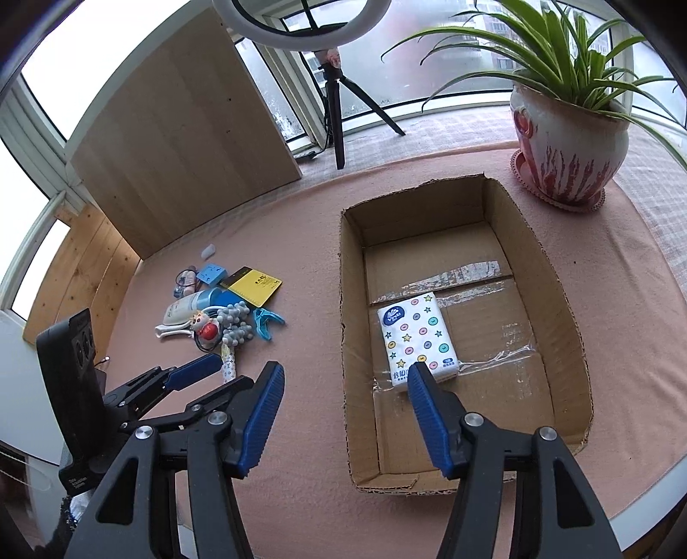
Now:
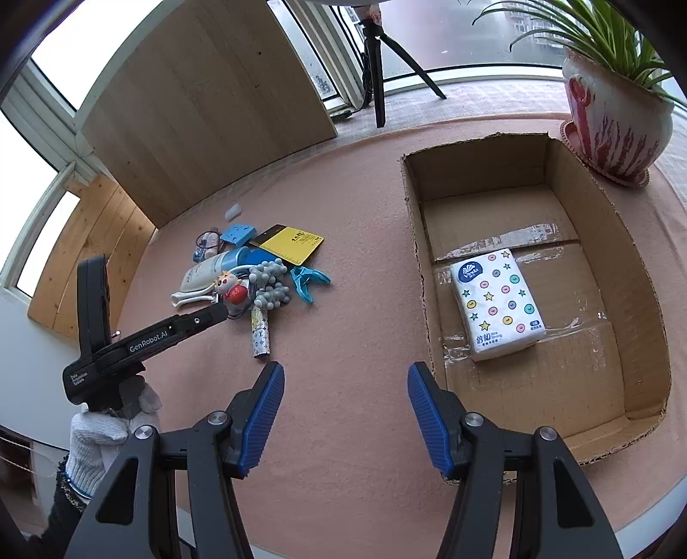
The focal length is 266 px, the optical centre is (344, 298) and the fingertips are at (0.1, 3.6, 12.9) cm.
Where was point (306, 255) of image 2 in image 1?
[266, 298]
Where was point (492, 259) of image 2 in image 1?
[415, 304]
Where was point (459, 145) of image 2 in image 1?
[394, 196]
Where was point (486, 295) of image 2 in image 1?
[404, 336]
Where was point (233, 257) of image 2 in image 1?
[207, 296]
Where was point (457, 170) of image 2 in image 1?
[395, 218]
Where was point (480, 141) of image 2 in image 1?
[414, 190]
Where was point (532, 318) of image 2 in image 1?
[445, 356]
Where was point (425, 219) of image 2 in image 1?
[366, 264]
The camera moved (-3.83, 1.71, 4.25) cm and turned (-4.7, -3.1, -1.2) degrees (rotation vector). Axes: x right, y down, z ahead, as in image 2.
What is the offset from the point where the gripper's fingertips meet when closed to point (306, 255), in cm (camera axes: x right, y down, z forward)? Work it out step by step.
In image 1: (266, 298)
Lens distortion: too large to triangulate
Estimated depth ≈ 27.8 cm
Right of the camera = (x − centre x) × depth / focal length = (306 − 344) × 27.8 / 266 = -4.0 cm
Down from the camera = (y − centre y) × depth / focal length = (255 − 298) × 27.8 / 266 = -4.5 cm
Offset = (right, down, depth) − fingertips = (-4.0, -4.5, 27.8) − (0.1, 3.6, 12.9) = (-4.1, -8.1, 14.9) cm
Between the fingers? no
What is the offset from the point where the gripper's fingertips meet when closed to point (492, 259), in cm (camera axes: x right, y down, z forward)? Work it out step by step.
In image 1: (415, 304)
Lens distortion: too large to triangulate
Estimated depth ≈ 17.5 cm
Right of the camera ≈ 11.1 cm
Down from the camera ≈ -2.9 cm
Offset = (right, down, depth) − fingertips = (11.1, -2.9, 17.5) − (0.1, 3.6, 12.9) = (11.0, -6.5, 4.6) cm
Between the fingers? no
